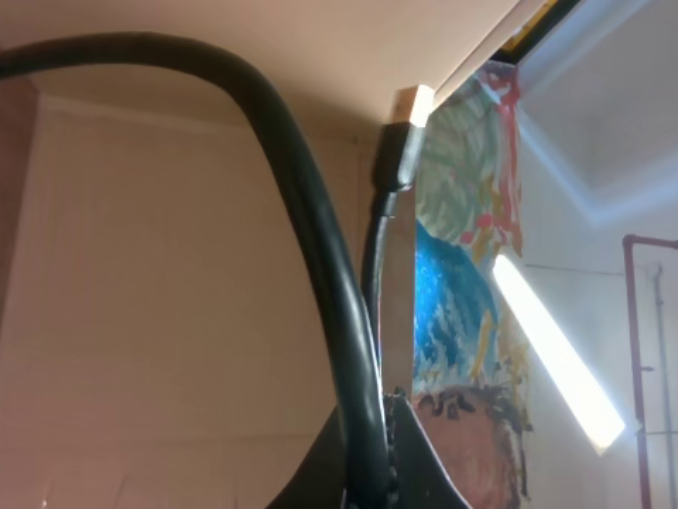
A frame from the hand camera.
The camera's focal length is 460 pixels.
Q: Q: distance between pixel [499, 424] and pixel [464, 190] (feet)?
A: Roughly 4.2 ft
Q: For the log: distance between pixel [582, 265] and pixel [564, 168] (feet)?
A: Roughly 1.8 ft
Q: Find the depth of pixel [464, 190]. Report lengths in feet.
A: Roughly 8.3 ft
Q: Compute the depth of pixel [499, 424] in camera coordinates. Report lengths in feet.
A: Roughly 7.6 ft
